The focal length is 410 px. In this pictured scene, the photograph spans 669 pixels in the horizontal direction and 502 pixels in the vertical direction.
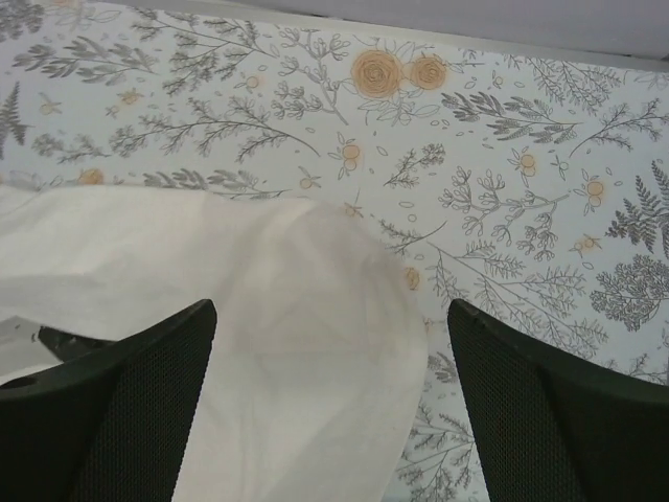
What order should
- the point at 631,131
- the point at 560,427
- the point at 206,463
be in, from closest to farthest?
the point at 560,427
the point at 206,463
the point at 631,131

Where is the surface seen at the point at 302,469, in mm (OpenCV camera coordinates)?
(-24, 159, 304)

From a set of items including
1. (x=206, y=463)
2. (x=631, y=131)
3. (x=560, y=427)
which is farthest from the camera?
(x=631, y=131)

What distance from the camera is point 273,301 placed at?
30.9 centimetres

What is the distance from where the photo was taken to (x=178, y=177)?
0.31 meters

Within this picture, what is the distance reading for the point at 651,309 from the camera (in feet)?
1.04

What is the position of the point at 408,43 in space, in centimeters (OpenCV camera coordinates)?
(5.8, -16.7, 32.1)

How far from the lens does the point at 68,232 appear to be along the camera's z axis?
30.7cm

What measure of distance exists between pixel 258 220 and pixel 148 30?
172 millimetres

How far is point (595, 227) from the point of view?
1.044ft

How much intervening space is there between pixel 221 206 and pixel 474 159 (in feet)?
0.65

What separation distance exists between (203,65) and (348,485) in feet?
1.11

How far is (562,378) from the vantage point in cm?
7.8

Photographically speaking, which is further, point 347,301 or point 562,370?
point 347,301

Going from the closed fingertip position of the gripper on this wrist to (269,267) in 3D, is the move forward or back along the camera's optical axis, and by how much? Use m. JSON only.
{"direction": "forward", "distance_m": 0.161}

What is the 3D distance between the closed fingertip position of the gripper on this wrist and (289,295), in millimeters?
164

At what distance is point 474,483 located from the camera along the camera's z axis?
307mm

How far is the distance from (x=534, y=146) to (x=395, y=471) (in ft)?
0.89

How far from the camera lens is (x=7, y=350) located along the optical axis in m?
0.30

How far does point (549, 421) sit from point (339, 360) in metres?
0.24

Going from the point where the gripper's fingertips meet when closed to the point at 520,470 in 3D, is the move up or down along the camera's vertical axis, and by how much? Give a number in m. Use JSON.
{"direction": "down", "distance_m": 0.029}

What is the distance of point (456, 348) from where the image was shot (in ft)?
0.46

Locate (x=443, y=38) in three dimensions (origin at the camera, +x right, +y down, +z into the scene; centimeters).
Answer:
(8.6, -17.1, 32.1)

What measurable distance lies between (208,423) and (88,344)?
107 millimetres

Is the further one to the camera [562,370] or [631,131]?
[631,131]

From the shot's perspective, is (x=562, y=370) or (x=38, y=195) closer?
(x=562, y=370)

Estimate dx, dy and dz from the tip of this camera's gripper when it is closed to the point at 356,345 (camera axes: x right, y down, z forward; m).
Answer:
(0.018, 0.048, 0.160)
